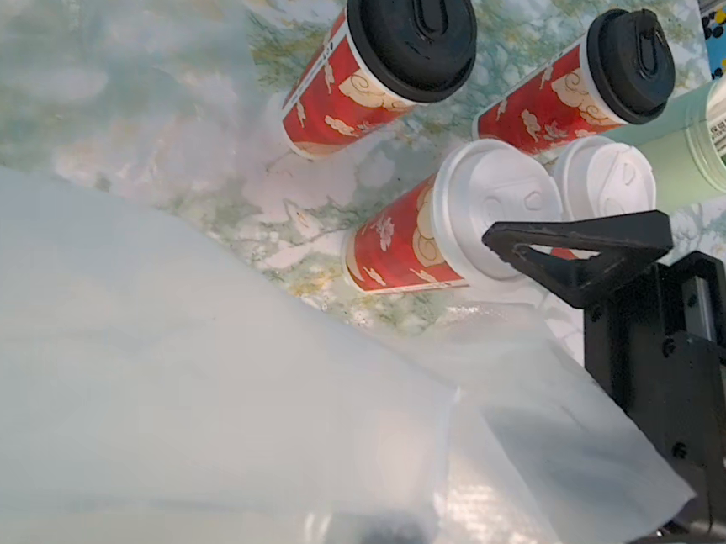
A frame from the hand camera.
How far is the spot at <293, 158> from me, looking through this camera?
~18.5 inches
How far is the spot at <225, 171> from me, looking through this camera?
~17.4 inches
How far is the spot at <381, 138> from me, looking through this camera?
~20.3 inches
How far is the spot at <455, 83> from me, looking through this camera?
~13.8 inches
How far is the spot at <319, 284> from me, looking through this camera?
~18.4 inches
